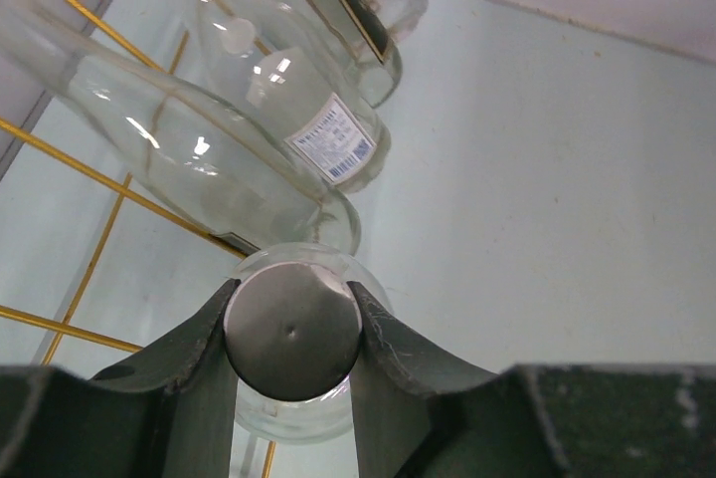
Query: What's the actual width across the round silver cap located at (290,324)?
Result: 3.2 cm
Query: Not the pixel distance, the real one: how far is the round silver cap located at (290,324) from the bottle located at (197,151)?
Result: 18.9 cm
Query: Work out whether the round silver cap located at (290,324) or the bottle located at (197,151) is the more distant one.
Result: The bottle
